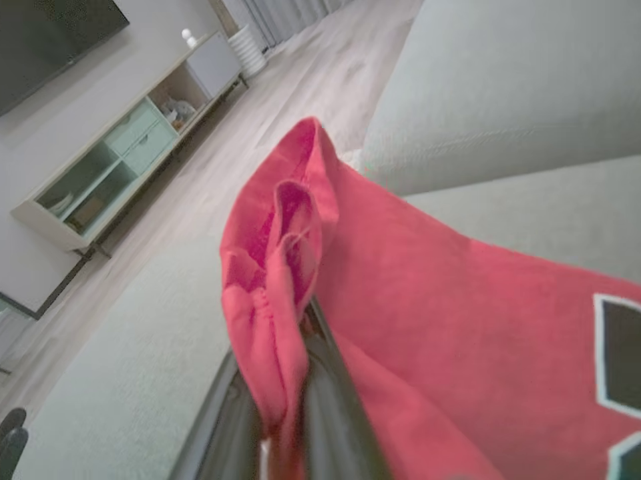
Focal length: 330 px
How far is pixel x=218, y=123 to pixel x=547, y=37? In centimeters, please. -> About 258.2 cm.
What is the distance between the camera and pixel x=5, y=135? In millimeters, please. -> About 1645 mm.
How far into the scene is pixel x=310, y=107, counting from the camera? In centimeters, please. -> About 181.0 cm.
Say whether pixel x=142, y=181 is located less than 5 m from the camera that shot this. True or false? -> True.
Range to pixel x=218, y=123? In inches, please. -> About 105.1 in.
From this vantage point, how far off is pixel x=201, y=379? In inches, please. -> About 11.3 in.
